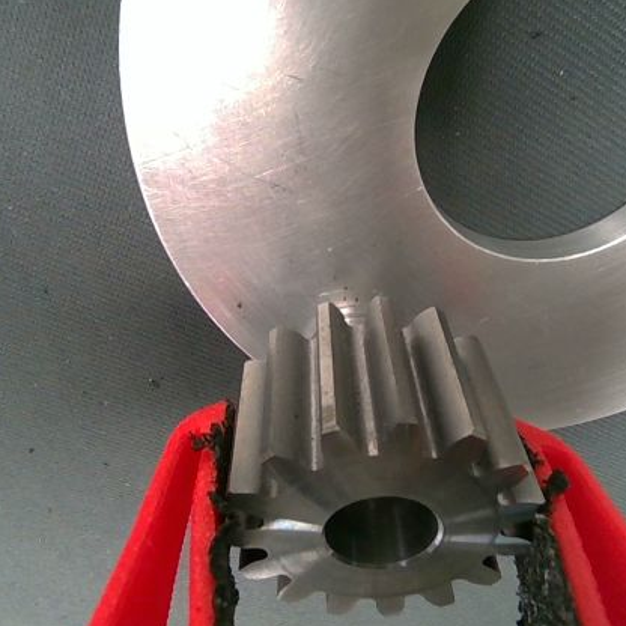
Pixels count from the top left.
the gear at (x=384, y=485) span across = 37 mm.
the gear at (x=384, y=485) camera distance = 73 mm.
